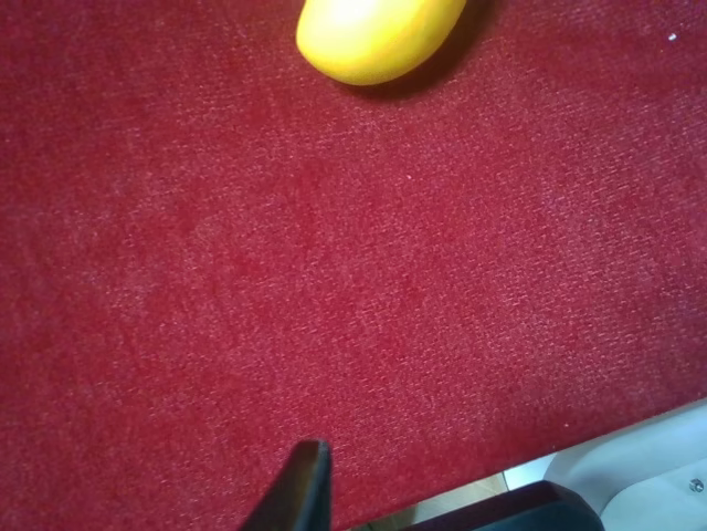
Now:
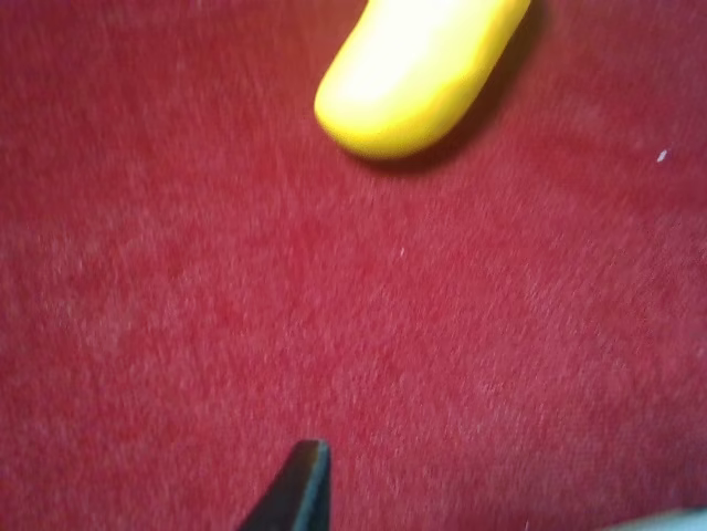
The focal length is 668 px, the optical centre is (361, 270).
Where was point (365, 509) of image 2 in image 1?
[405, 432]
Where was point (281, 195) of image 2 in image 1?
[279, 136]
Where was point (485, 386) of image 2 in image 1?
[510, 298]
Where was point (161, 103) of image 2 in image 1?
[146, 61]
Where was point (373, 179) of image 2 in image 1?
[371, 107]
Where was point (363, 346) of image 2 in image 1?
[383, 277]
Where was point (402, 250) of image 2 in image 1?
[409, 175]
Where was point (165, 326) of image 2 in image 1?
[186, 283]
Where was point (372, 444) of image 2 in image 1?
[404, 370]
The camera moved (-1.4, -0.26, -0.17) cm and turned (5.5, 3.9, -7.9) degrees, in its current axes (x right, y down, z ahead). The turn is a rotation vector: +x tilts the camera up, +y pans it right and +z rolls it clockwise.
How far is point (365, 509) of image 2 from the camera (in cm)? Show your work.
Match in image 1: (405, 432)
Lens distortion: small
Without the rotation = (405, 432) rotated by (-5.5, -3.9, 7.9) degrees = (332, 503)
Parallax in x = 332 - 365 = -33 px
Pixels from centre = 332 - 361 = -29 px
Depth = (focal length * move right - pixels from centre * move ahead) / parallax = (668 * (-1.4) - (-29) * (-0.17)) / (-33) = (-935.2 - 4.93) / (-33) = -940.13 / (-33) = 28.5 cm
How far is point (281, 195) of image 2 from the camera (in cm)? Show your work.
Match in image 1: (279, 136)
Lens distortion: small
Without the rotation = (279, 136) rotated by (-5.5, -3.9, 7.9) degrees = (249, 187)
Parallax in x = 249 - 281 = -32 px
Pixels from centre = 249 - 361 = -112 px
Depth = (focal length * move right - pixels from centre * move ahead) / parallax = (668 * (-1.4) - (-112) * (-0.17)) / (-32) = (-935.2 - 19.04) / (-32) = -954.24 / (-32) = 29.8 cm
